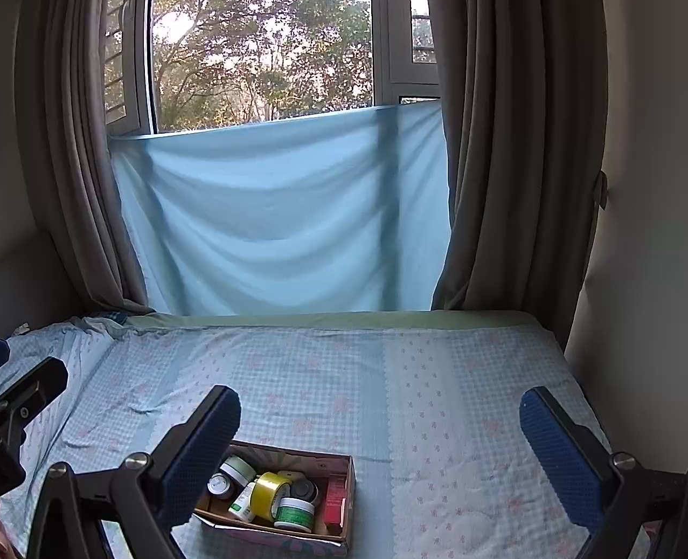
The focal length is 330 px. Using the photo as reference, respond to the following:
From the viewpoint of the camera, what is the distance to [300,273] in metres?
1.25

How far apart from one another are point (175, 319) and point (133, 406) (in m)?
0.40

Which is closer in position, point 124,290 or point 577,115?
point 577,115

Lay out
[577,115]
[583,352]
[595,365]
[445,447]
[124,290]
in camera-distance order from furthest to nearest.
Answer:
1. [124,290]
2. [583,352]
3. [595,365]
4. [577,115]
5. [445,447]

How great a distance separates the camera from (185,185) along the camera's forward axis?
1.11 m

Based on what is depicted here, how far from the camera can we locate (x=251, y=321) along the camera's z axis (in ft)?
3.47

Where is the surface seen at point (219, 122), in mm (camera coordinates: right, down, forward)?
(-456, -560, 1031)

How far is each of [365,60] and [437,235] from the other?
2.170 ft

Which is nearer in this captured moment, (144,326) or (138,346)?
(138,346)

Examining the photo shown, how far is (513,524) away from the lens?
1.407 feet

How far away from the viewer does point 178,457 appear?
0.08 m

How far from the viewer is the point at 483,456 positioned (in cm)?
57.8

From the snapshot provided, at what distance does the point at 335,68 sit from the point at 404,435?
1078 millimetres

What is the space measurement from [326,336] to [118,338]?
806mm

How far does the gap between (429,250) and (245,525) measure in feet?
3.35

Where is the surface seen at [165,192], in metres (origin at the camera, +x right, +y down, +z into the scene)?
(-0.706, -0.343, 1.130)

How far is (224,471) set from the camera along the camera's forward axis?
21.72 inches

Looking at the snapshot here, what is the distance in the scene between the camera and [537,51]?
1.930 feet

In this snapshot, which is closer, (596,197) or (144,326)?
(596,197)

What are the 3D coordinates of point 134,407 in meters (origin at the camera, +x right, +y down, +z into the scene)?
(-0.614, 0.352, 0.761)

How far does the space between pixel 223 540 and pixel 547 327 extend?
1130mm

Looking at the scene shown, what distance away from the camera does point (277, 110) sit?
39.53 inches

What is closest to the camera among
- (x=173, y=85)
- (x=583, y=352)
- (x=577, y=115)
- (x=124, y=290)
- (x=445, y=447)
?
(x=445, y=447)
